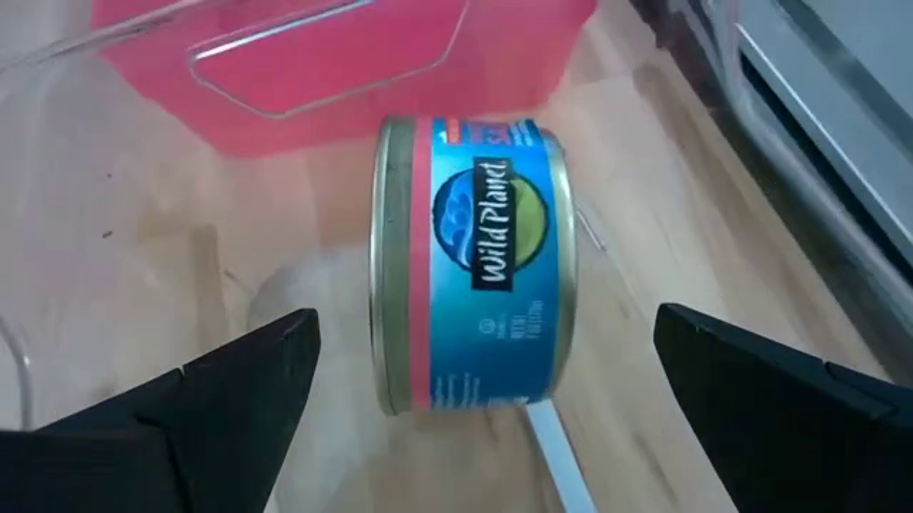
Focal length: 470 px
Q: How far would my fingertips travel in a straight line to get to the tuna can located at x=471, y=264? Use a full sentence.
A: Right now, the tuna can located at x=471, y=264 is 0.8 in from the gripper tips.
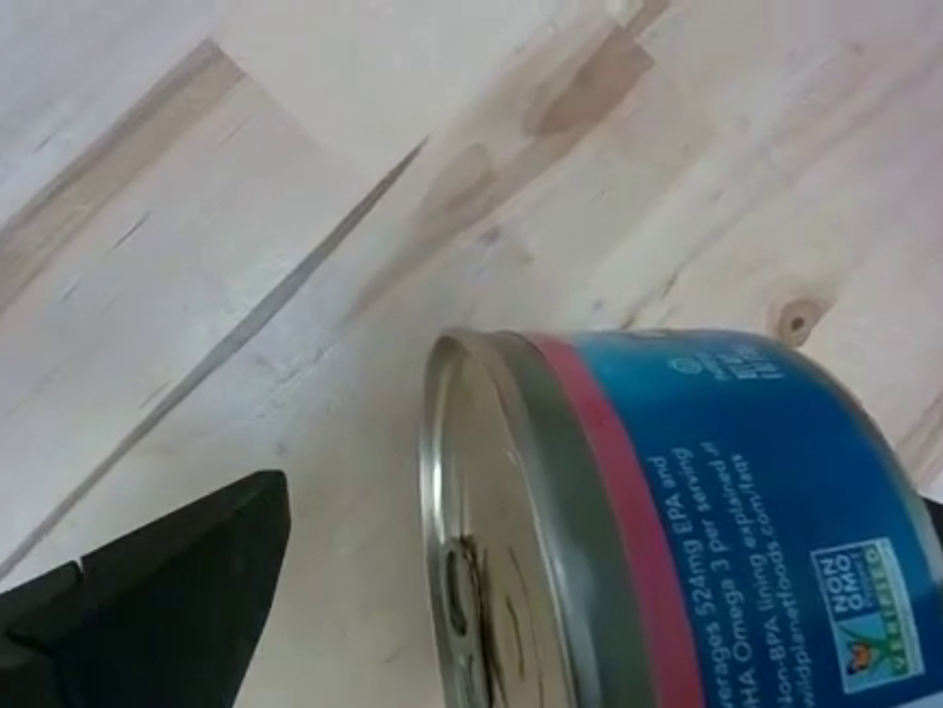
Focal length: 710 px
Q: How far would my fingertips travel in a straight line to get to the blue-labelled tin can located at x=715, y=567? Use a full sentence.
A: Right now, the blue-labelled tin can located at x=715, y=567 is 1.8 in from the gripper tips.
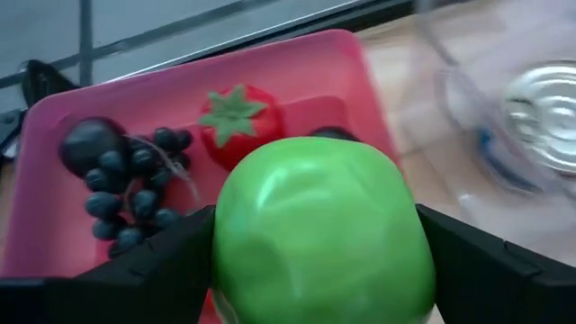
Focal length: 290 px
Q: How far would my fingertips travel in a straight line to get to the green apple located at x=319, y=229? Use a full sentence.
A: Right now, the green apple located at x=319, y=229 is 1.4 in from the gripper tips.
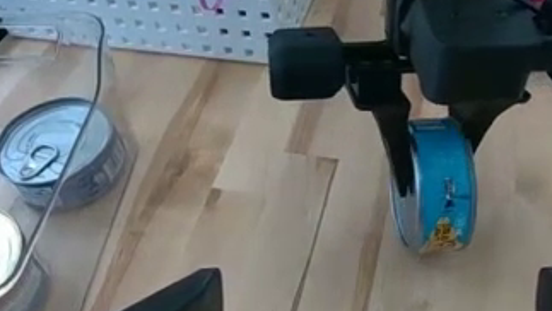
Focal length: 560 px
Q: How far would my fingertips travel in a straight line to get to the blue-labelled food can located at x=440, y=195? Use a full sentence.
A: Right now, the blue-labelled food can located at x=440, y=195 is 8.2 in from the gripper tips.
